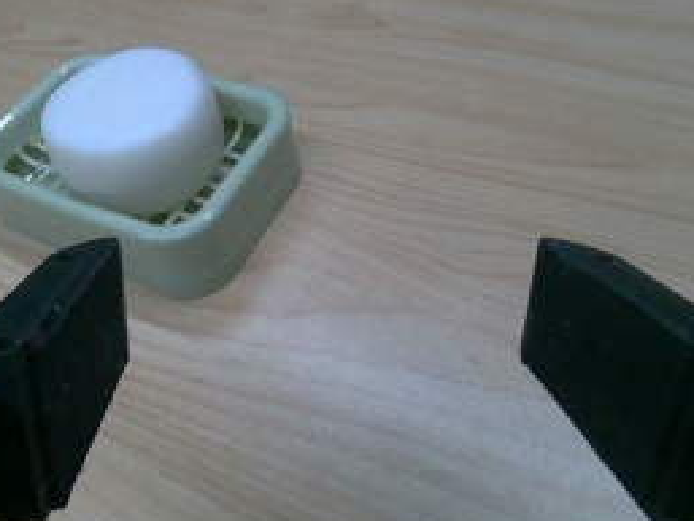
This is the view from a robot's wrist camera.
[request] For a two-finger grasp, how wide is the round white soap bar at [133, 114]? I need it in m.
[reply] about 0.062 metres
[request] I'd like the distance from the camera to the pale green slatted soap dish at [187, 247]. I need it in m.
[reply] about 0.198 metres
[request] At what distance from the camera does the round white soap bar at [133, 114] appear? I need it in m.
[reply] about 0.205 metres
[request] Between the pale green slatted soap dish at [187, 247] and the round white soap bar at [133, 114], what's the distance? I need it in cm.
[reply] about 5.1 centimetres
